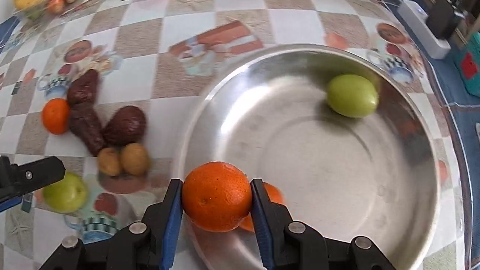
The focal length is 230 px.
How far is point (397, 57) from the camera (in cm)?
20.9
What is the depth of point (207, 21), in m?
0.25
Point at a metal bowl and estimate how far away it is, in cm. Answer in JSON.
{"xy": [351, 177], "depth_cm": 16.8}
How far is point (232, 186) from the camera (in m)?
0.10
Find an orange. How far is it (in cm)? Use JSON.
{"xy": [215, 191], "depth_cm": 10.1}
